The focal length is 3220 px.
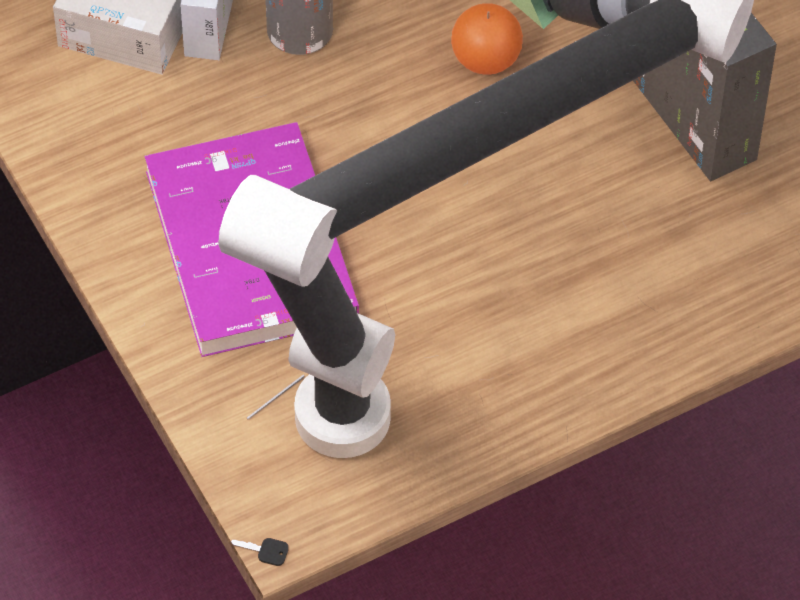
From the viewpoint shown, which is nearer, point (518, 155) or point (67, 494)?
point (518, 155)

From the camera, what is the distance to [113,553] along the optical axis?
13.868 feet

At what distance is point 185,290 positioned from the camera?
10.999 ft

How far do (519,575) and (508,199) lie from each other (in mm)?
891

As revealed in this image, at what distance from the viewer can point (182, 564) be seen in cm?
421.9

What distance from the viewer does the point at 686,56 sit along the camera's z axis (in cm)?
338.9

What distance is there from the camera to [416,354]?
334.5 centimetres

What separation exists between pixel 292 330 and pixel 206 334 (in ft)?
0.304

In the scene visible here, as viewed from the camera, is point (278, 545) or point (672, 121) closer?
point (278, 545)

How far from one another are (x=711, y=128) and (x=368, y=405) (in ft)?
1.597

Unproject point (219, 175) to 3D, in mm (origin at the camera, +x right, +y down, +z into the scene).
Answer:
(-193, -133, 3436)

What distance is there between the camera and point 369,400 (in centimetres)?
325.5

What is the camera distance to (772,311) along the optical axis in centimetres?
338.0

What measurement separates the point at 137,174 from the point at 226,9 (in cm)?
22.8

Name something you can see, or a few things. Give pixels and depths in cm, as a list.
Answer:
- box [121,30]: 350.6 cm

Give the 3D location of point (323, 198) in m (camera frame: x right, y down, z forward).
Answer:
(-0.067, -0.089, 2.836)

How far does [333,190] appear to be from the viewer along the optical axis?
9.322 feet

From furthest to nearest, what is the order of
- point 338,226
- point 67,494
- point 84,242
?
point 67,494, point 84,242, point 338,226
